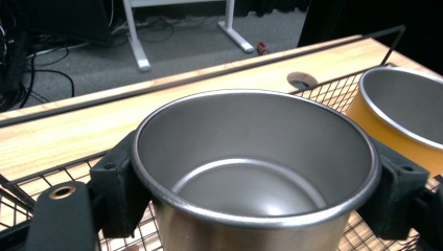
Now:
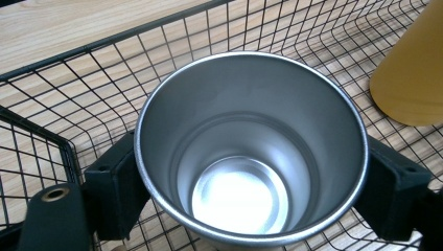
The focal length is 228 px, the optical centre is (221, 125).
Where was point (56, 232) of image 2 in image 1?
on the gripper
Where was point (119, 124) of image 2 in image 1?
hidden
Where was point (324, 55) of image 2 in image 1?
hidden
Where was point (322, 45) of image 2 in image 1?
hidden
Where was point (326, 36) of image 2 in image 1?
hidden
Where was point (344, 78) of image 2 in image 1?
hidden
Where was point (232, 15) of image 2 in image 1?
hidden
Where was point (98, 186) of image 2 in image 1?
on the gripper
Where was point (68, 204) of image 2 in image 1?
on the gripper
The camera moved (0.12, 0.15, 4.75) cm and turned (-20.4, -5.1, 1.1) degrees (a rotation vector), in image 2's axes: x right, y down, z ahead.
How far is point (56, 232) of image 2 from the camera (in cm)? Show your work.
Match in image 1: it moves with the camera, so can't triangulate
Depth ≈ 4.9 cm
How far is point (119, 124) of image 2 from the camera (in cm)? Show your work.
Match in image 1: hidden, so can't triangulate
Depth ≈ 17.5 cm
